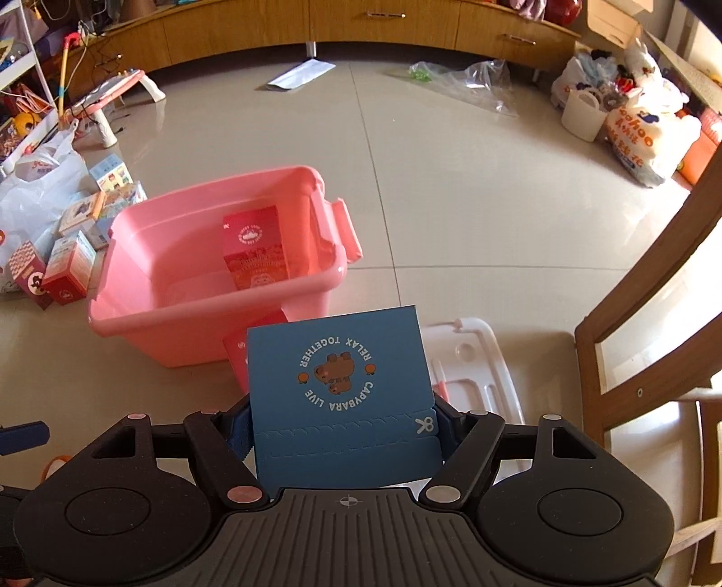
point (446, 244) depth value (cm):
52.6
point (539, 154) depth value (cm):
71.0
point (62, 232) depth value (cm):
45.5
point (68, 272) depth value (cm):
41.9
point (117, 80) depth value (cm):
73.5
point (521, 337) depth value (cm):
44.1
